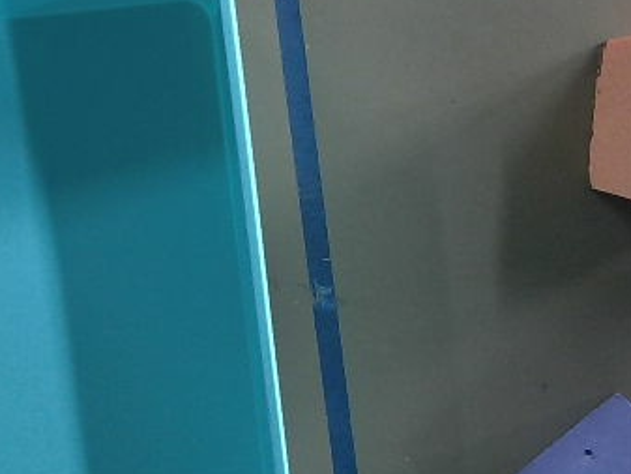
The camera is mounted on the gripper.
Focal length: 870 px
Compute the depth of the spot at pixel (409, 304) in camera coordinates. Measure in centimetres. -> 36.6cm
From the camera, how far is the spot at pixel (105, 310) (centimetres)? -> 35.6cm
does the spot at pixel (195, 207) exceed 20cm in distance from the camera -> yes
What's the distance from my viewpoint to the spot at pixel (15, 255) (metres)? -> 0.349m
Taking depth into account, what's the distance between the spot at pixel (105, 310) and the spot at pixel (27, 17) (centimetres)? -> 12.0cm
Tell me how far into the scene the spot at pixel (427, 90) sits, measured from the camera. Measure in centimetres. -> 35.1cm
